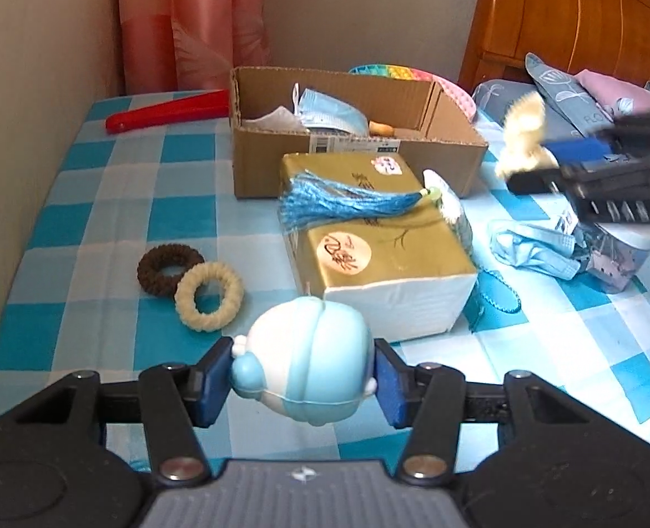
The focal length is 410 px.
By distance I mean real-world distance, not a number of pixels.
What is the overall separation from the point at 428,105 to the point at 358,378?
1.292 feet

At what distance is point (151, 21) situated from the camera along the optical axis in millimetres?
518

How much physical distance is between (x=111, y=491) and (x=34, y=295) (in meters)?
0.262

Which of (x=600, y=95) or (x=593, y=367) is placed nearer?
(x=593, y=367)

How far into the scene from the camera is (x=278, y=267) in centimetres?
29.5

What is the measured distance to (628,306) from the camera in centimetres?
31.1

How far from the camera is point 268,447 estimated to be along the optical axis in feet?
0.664

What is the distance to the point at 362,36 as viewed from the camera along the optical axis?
112.0 centimetres

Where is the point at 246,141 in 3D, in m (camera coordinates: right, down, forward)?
(-0.059, -0.093, 0.301)

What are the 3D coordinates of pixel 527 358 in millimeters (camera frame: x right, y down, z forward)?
(143, 67, 261)

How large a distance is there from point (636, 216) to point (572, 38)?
132.3cm

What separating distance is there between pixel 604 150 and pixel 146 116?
1.449 feet

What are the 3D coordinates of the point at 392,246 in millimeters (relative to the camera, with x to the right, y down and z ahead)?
(38, -10, 233)

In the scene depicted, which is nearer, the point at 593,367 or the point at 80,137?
the point at 593,367

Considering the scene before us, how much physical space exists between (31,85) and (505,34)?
1.189 meters

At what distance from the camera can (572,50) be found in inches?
41.53

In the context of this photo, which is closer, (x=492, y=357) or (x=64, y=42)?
(x=492, y=357)

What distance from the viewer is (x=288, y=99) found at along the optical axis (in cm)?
41.3

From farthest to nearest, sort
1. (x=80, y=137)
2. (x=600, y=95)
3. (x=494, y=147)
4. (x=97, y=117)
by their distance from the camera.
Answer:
(x=600, y=95) → (x=494, y=147) → (x=97, y=117) → (x=80, y=137)

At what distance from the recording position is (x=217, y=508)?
50 millimetres

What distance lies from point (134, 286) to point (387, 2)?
3.840ft

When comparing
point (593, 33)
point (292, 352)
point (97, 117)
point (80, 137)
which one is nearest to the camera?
point (292, 352)

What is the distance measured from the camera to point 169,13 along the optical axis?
516 mm
